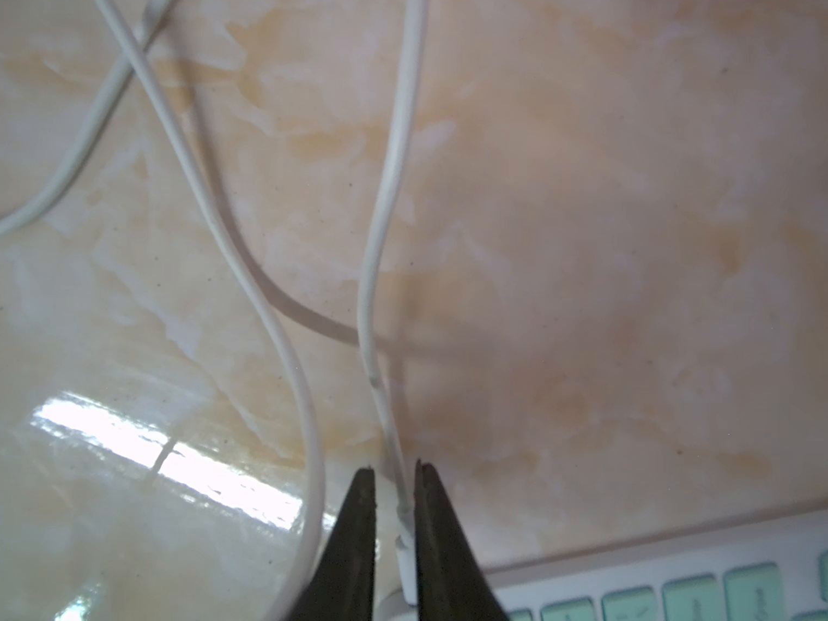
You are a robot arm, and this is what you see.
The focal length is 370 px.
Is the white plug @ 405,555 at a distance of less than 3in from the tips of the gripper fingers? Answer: Yes.
